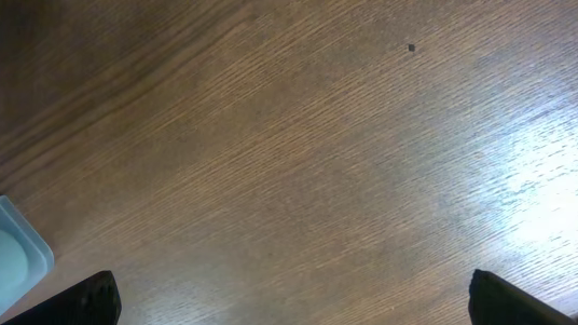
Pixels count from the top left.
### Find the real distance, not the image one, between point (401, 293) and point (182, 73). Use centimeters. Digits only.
23.5

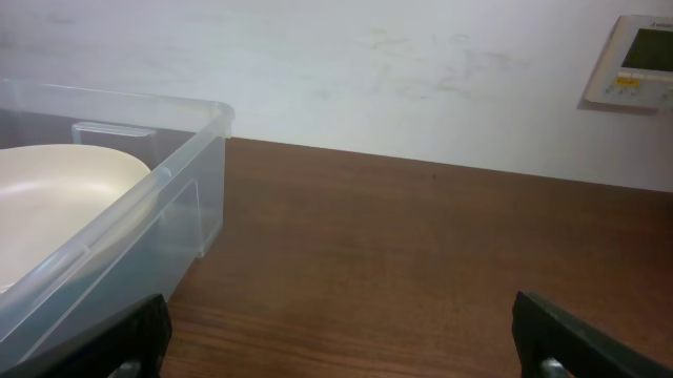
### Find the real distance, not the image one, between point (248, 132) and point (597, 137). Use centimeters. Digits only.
60.9

